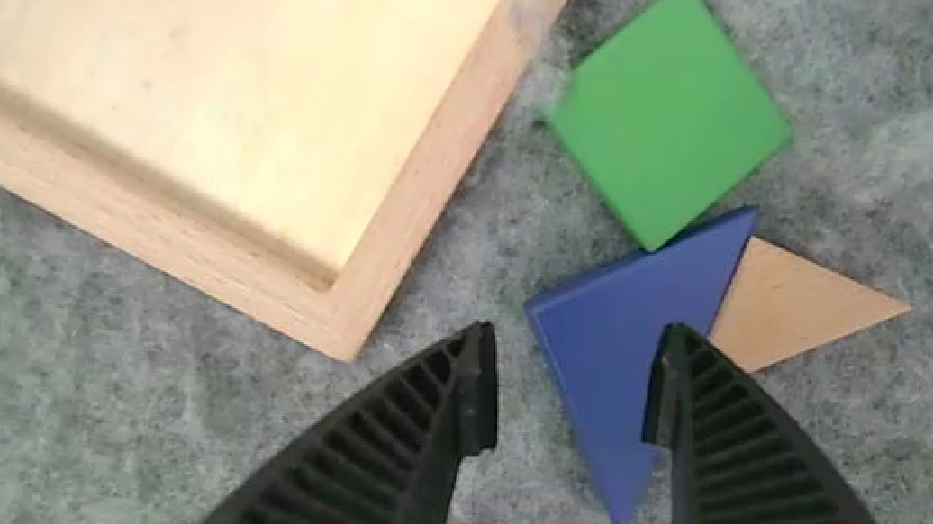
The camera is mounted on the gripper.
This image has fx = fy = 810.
If the square wooden tray near (258, 9) were picked up and set down at the blue triangle near (598, 325), it would have traveled across the image to the right.
Horizontal move in the image needed to bring the square wooden tray near (258, 9) to the green square: right.
The blue triangle near (598, 325) sits, compared with the tan triangle near (786, 307), to the left in the photo.
The way the tan triangle near (786, 307) must go, vertically in the frame, to land at the square wooden tray near (258, 9) is up.
the on-screen vertical direction for getting the blue triangle near (598, 325) to the green square is up
